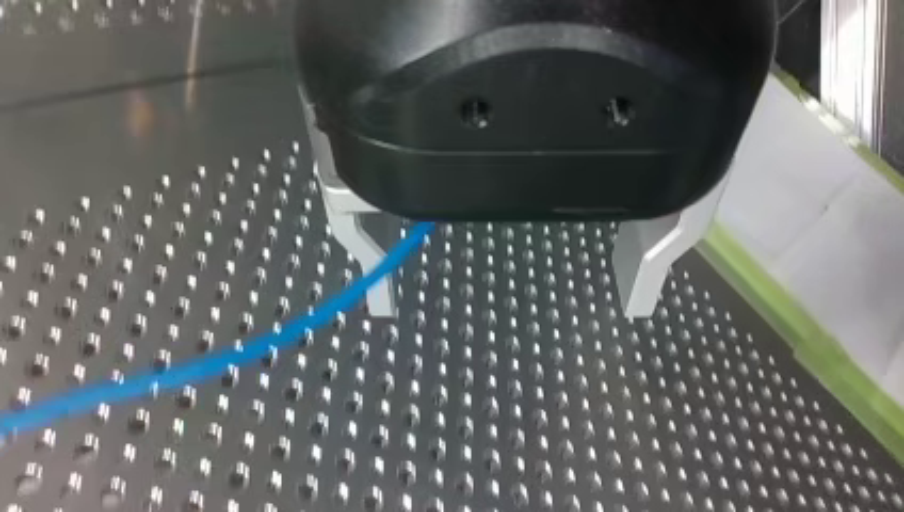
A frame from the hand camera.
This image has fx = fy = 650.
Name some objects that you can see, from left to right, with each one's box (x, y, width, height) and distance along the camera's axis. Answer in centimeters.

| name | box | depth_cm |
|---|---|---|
| blue cable | [0, 222, 435, 213] | 25.7 |
| green tape | [697, 224, 207, 241] | 47.7 |
| green tape | [772, 68, 132, 126] | 79.5 |

